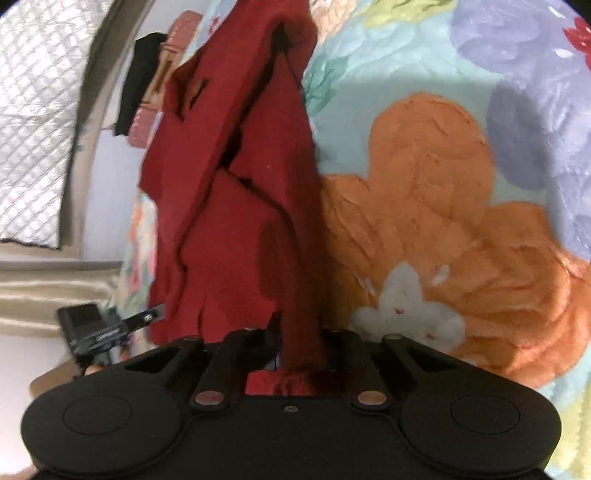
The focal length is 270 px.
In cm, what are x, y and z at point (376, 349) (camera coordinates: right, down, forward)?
(2.9, 3.1, 8.3)

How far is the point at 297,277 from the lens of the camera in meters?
0.118

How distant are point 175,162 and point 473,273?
260mm

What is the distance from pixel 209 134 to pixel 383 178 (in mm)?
142

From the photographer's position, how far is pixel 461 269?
0.078 meters

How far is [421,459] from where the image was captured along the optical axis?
3.6 centimetres

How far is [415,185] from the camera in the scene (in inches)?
3.67

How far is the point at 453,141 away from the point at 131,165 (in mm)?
1132

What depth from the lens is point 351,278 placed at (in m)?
0.114

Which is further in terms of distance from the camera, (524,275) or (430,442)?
(524,275)

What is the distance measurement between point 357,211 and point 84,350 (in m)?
0.335

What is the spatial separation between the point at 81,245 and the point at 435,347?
1.346 meters

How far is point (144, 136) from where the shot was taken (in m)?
0.628

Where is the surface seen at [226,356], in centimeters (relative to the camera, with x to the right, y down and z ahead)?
(-1.8, 3.0, 7.6)

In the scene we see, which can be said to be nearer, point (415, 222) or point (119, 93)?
point (415, 222)

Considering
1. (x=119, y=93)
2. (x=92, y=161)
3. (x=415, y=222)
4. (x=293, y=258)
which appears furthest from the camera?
(x=92, y=161)

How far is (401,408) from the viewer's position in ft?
0.166

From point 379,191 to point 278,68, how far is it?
11.5cm

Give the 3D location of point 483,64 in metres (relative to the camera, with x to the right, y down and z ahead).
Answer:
(0.075, -0.073, 0.066)

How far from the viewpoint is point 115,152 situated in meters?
0.853

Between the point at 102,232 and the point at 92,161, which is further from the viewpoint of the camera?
the point at 102,232

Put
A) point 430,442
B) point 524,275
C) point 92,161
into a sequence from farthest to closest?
1. point 92,161
2. point 524,275
3. point 430,442

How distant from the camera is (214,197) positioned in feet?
0.610
